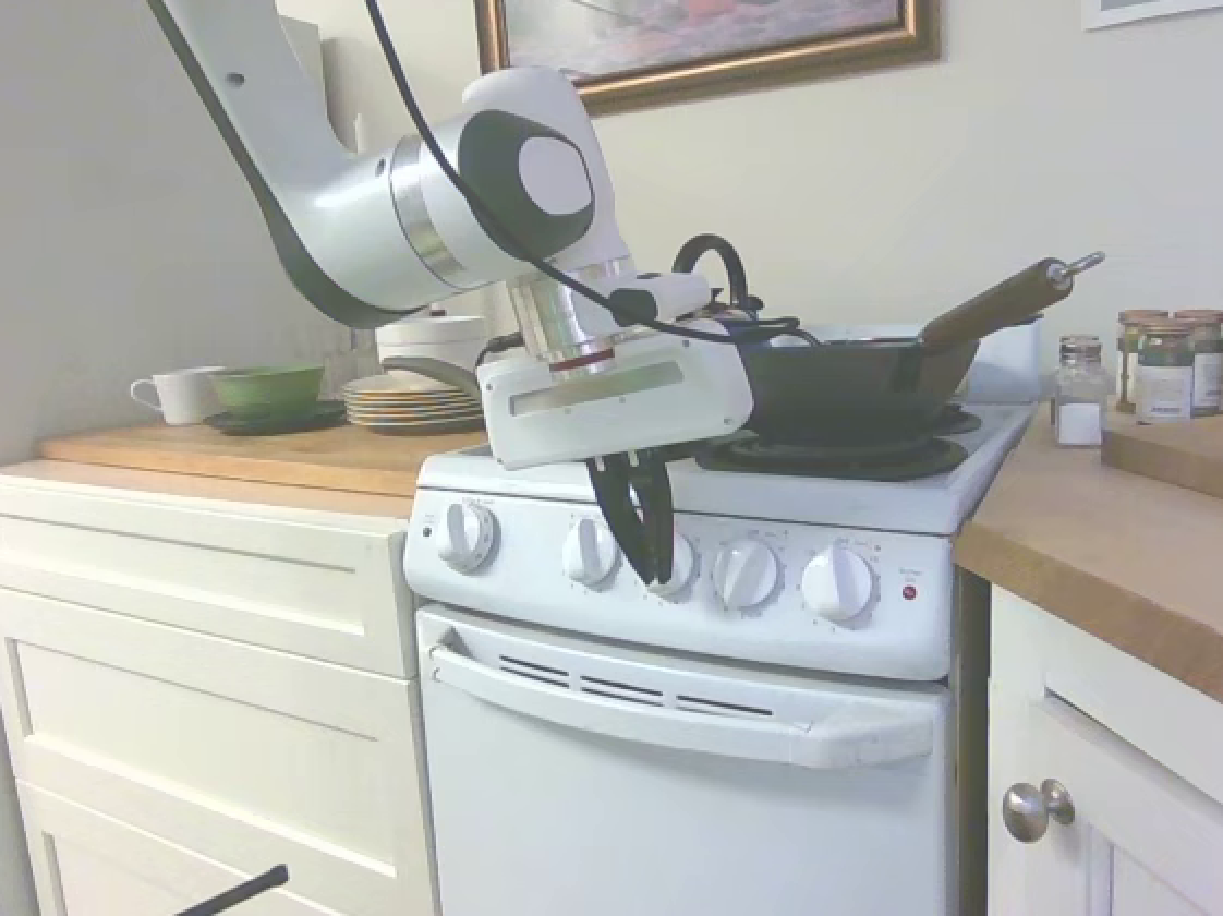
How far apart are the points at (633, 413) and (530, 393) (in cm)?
8.3
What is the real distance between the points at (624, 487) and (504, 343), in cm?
13.5
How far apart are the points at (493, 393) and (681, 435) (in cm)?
14.9
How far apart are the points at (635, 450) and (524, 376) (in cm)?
9.5
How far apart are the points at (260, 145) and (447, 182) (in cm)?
11.4
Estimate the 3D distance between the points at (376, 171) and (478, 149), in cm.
6.7
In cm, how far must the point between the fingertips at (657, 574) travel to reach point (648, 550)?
2.5
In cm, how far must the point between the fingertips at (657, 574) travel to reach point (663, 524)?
4.0
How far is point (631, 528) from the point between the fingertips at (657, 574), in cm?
4.1
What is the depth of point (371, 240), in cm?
47.6
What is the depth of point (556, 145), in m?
0.49
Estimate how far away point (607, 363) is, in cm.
56.8
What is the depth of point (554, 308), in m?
0.55
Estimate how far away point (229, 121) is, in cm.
46.8
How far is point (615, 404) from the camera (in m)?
0.58
